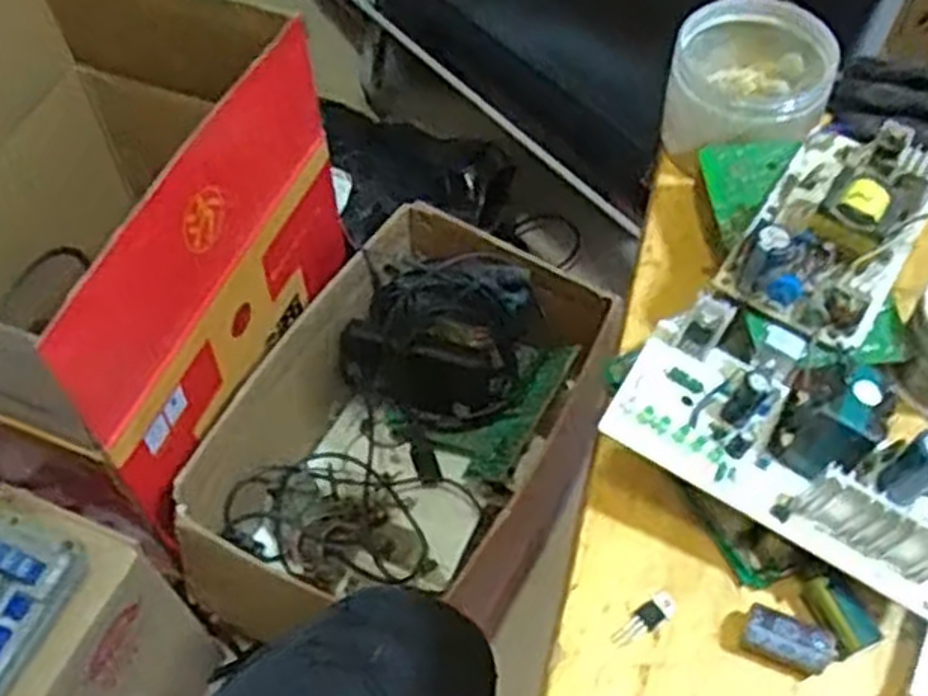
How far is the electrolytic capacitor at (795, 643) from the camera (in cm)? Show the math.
Edges: (744, 619), (836, 659)
Actual span ≈ 4.0 cm
Span in pixels = √((836 − 744)² + (659 − 619)²) = 100 px
Focal length ≈ 970 px
Distance = focal length × actual span / span in pixels = 970 × 4.0 / 100 = 38.8 cm
